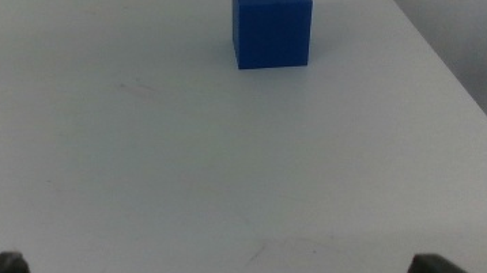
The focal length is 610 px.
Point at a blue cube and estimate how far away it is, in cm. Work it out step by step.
Position in the image: (272, 2)
Edge pixels: (233, 21), (310, 21)
Size in pixels = 310 - 233 = 77 px
Real size: about 5.4 cm
Distance = focal length * real size / size in pixels = 610 * 5.4 / 77 = 42.8 cm
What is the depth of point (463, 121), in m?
0.382
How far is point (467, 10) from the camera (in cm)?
66.4
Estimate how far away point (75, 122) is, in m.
0.406
